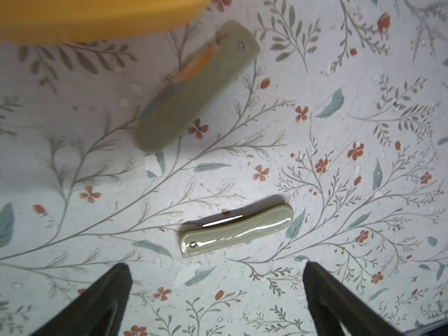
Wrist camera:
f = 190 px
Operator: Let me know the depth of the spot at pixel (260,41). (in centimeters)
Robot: 12.3 centimeters
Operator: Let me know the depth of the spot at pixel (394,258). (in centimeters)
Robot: 22.0 centimeters
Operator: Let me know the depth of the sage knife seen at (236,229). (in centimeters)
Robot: 16.0 centimeters
